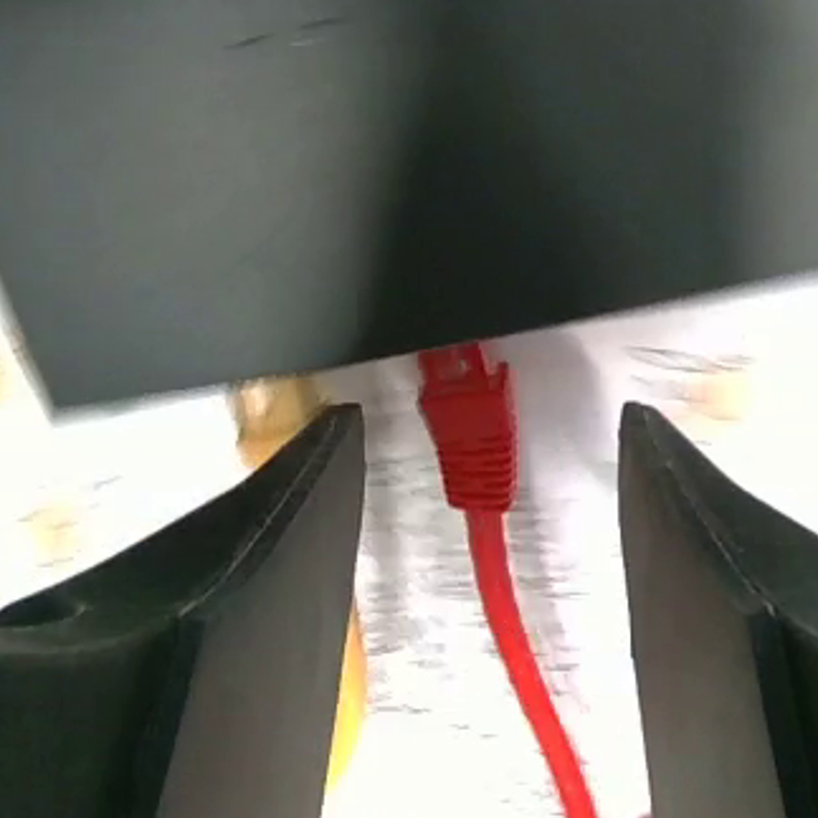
**If the jaws kept going straight ahead, would they pass within 3 cm of the plug located at (x=469, y=436)? Answer yes or no.**
Yes

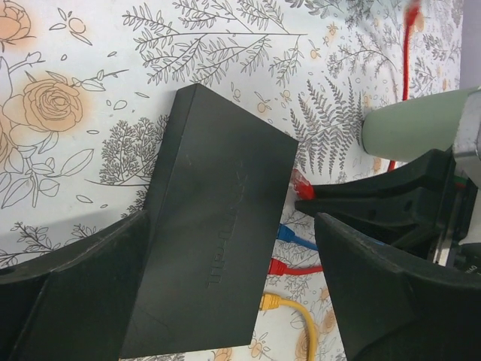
**If the jaws kept going straight ahead, would they pass within 4 cm of the plug located at (x=302, y=185)? Answer yes or no.**
No

